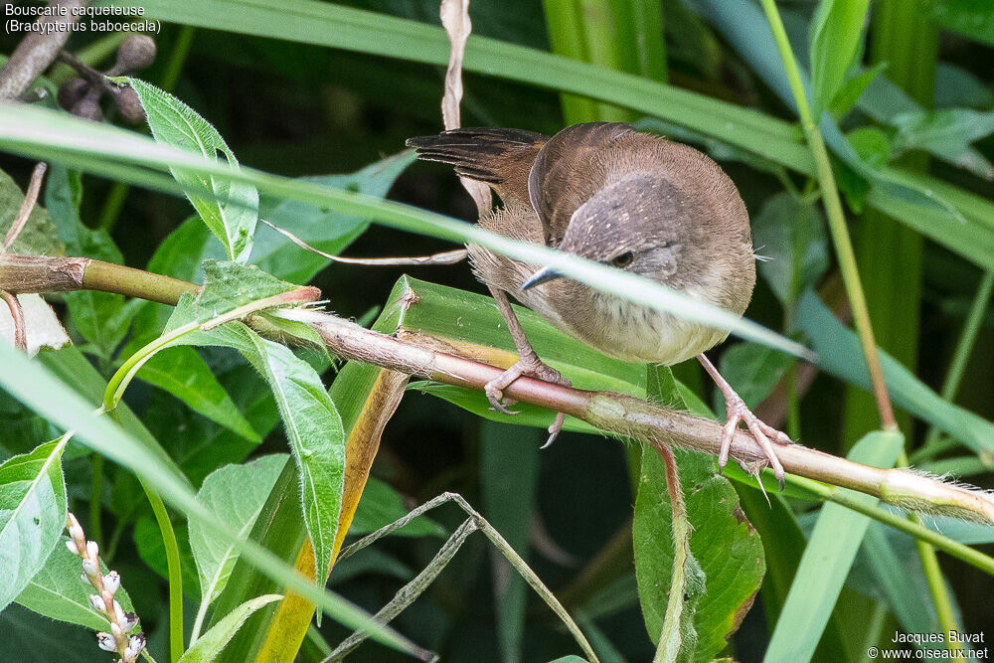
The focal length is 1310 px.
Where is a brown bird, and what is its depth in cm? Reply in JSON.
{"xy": [616, 230], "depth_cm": 21.8}
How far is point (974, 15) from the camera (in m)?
0.259
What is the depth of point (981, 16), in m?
0.259
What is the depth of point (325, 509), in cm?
15.8
